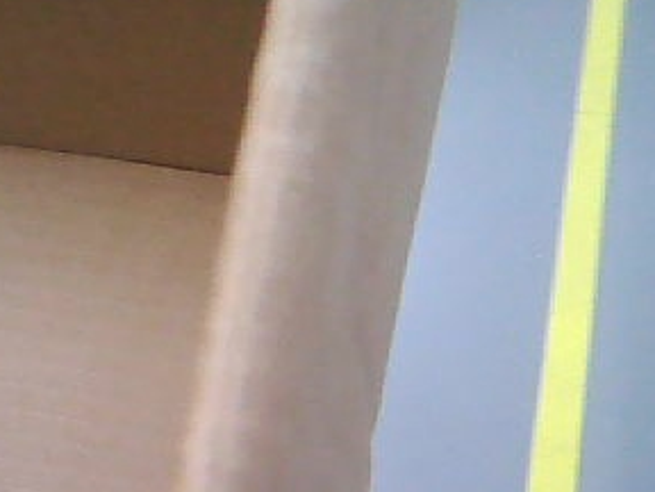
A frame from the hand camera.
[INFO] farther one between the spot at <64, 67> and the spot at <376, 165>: the spot at <64, 67>
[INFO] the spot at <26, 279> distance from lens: 32.6 centimetres
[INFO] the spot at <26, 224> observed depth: 33.2 centimetres
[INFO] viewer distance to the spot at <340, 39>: 10.8 centimetres
